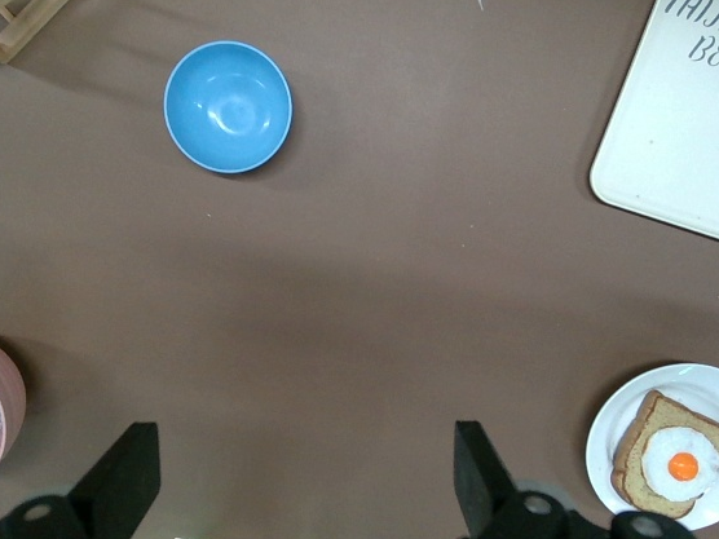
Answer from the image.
1. If you stood beside the camera facing the same way as the lens, which side is the blue bowl near [228, 106] on, right or left? Return JSON.
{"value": "left"}
2. Trimming one side off the image so that the bread near [660, 411] is cut out, which side goes, the left or right? Return JSON.
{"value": "right"}
3. Relative to the egg slice near [679, 462], is steering to the right a move toward or away from it? Return JSON.
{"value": "toward"}
4. Is the plate near [708, 391]'s pixel x-coordinate less than half the image width? Return JSON.
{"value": "no"}
